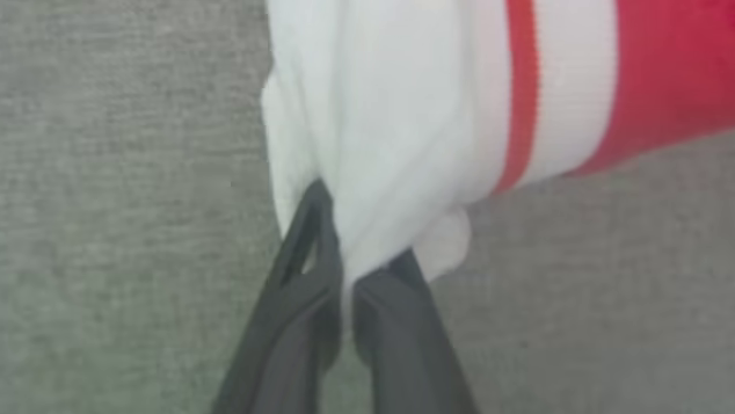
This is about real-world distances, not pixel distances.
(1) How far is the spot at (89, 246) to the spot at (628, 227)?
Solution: Around 10 cm.
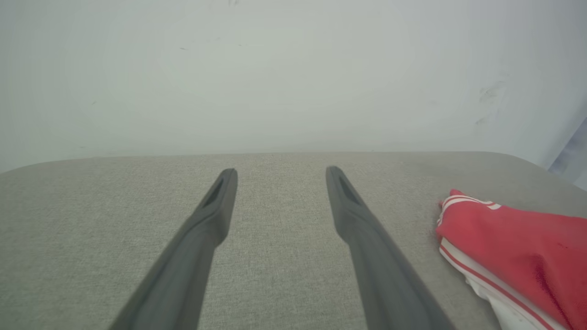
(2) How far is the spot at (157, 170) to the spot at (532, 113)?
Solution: Around 110 cm.
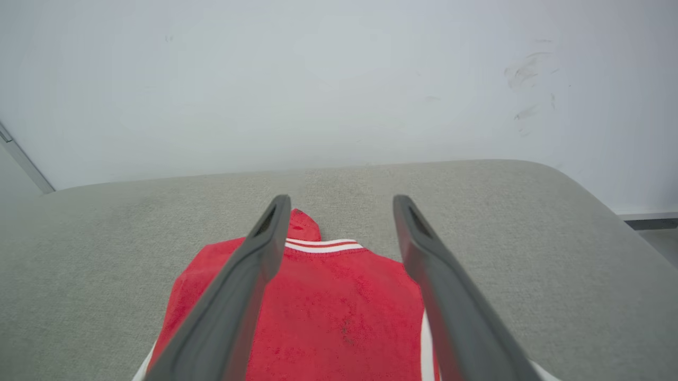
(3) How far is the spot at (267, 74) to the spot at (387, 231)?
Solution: Around 44 cm.
